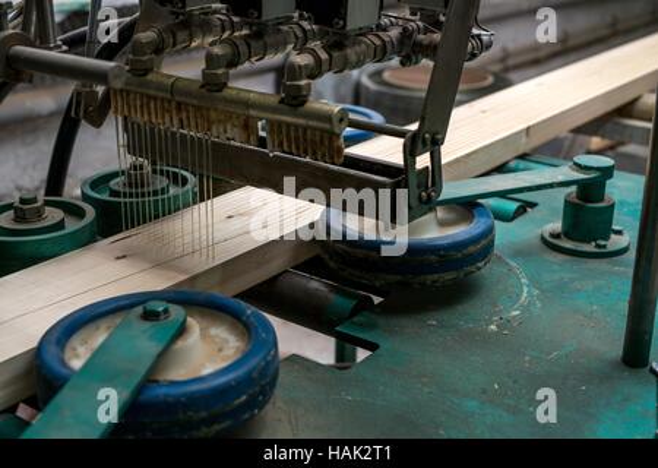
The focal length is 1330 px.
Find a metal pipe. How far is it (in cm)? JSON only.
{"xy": [62, 65], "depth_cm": 122.1}
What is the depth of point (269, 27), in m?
1.330
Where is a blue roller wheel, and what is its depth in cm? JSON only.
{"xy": [171, 385], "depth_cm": 115.3}
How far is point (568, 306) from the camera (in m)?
1.510
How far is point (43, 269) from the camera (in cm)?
144.9
